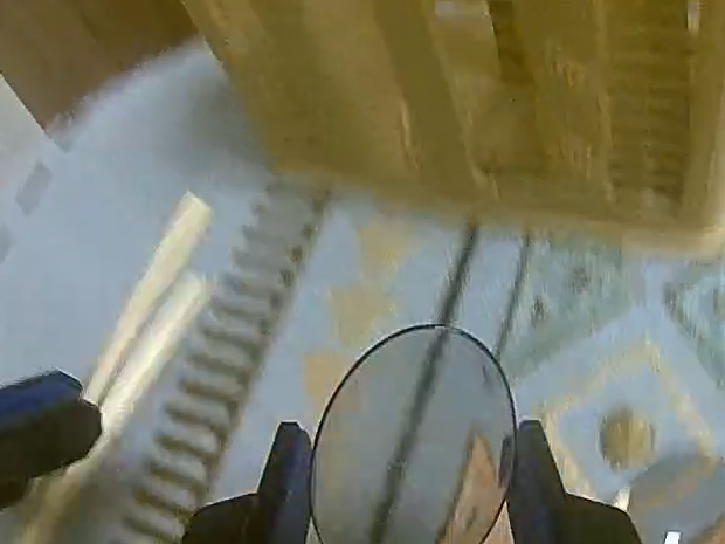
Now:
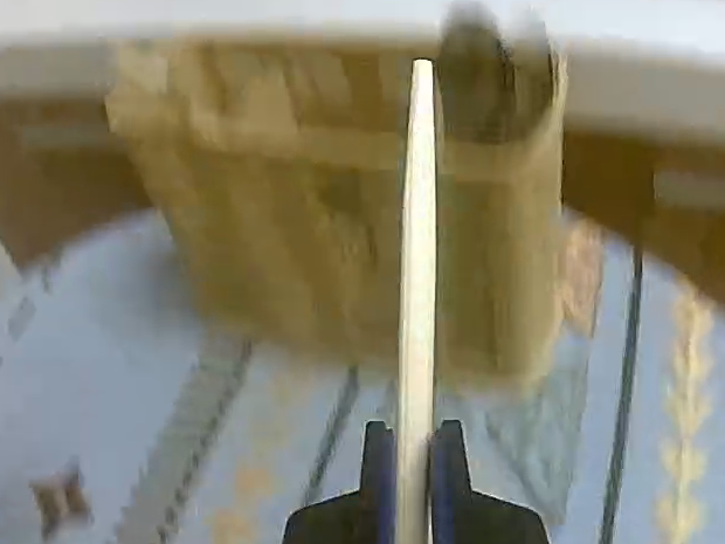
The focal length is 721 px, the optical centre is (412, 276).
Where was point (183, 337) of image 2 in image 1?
[234, 196]
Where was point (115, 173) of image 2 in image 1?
[152, 14]
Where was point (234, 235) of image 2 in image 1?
[295, 31]
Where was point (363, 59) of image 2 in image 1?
out of view
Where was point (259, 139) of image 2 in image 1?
out of view
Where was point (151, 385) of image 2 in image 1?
[193, 258]
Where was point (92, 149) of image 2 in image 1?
out of view
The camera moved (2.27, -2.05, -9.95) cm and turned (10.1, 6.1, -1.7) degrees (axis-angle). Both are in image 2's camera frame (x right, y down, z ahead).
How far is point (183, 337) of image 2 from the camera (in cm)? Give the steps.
In image 1: (234, 196)
Lens distortion: too large to triangulate
Depth: about 38.8 cm
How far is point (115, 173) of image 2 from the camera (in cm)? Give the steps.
In image 1: (152, 14)
Lens distortion: too large to triangulate
Depth: about 53.6 cm
